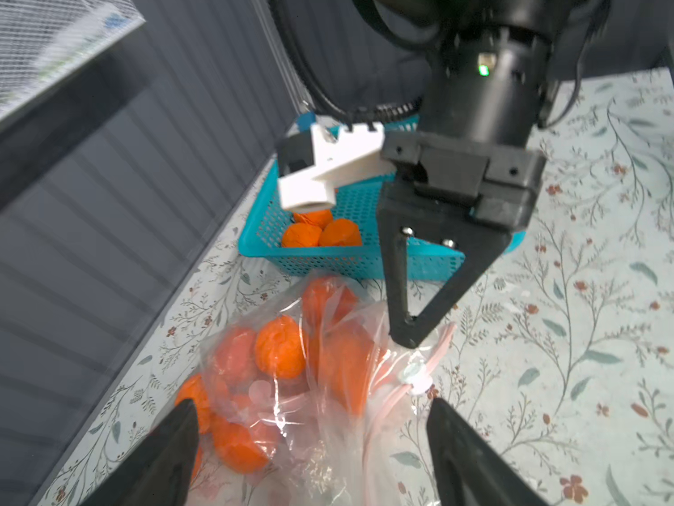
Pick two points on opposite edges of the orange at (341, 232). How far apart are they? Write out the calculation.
Real span ~ 5.3 cm
Edge pixels: (322, 232), (359, 232)
Span in the image = 359 - 322 = 37 px
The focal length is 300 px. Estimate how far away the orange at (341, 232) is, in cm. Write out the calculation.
Depth = focal length * real span / span in the image = 300 * 5.3 / 37 = 43.0 cm
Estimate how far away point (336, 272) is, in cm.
43.6
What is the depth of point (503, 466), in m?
0.068
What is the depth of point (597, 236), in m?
0.359
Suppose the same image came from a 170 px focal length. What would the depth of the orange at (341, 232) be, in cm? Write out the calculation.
Depth = focal length * real span / span in the image = 170 * 5.3 / 37 = 24.4 cm
